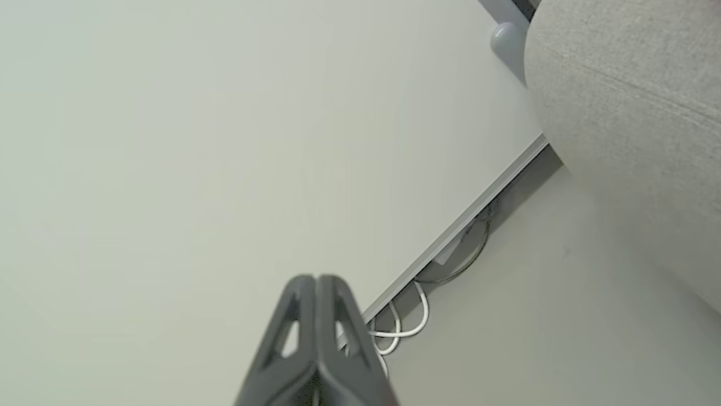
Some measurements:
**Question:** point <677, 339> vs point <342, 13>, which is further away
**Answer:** point <342, 13>

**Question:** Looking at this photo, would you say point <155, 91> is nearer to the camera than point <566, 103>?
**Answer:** nope

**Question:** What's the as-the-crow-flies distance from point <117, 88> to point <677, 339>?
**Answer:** approx. 67.3cm

